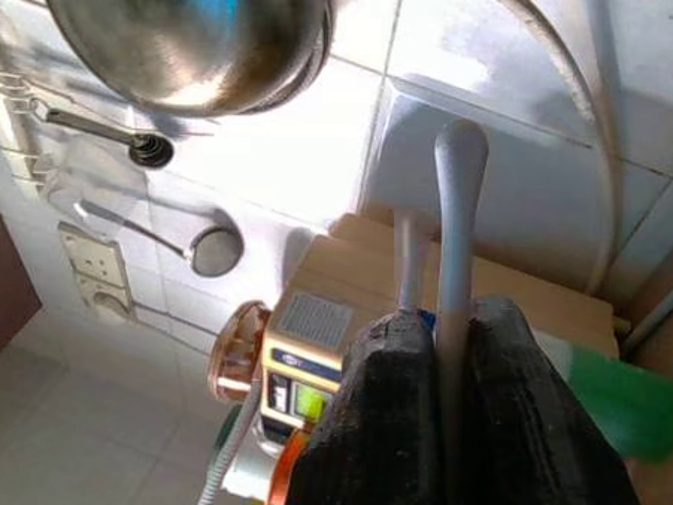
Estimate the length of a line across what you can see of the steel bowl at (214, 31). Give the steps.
Physical size ≈ 16.3 cm
Edge pixels: (61, 31), (320, 31)
Size in the image = 320 − 61 = 259 px
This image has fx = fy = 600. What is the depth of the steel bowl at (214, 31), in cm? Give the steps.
Distance from the camera = focal length × physical size / size in the image = 600 × 16.3 / 259 = 37.8 cm
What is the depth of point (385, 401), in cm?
6.7
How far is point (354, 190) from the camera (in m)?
0.559
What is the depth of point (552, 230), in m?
0.513
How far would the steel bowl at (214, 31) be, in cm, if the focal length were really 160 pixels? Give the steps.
Distance from the camera = focal length × physical size / size in the image = 160 × 16.3 / 259 = 10.1 cm
